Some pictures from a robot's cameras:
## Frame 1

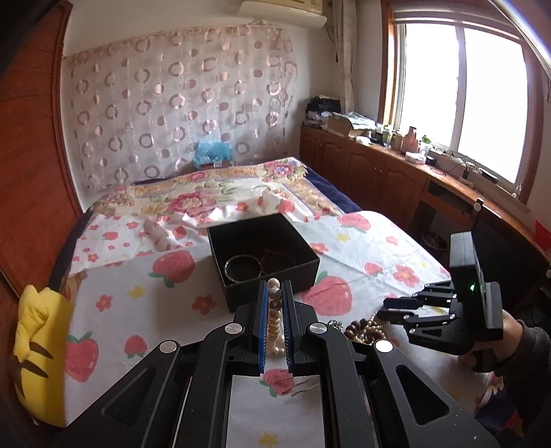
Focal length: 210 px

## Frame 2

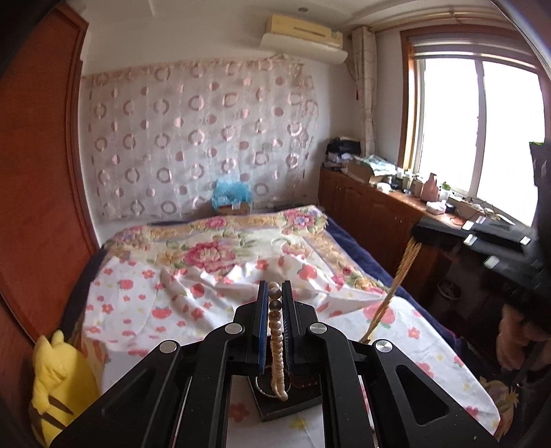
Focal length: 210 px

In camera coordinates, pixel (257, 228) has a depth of 1.32 m.
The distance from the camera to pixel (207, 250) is 1.10 m.
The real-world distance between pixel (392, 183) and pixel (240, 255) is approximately 1.42 m.
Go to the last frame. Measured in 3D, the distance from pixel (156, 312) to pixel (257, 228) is 0.80 m.
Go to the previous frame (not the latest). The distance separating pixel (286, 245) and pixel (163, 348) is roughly 0.29 m.
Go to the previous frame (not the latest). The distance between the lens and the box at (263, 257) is 0.35 m.
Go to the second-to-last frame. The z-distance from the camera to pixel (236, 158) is 2.05 m.
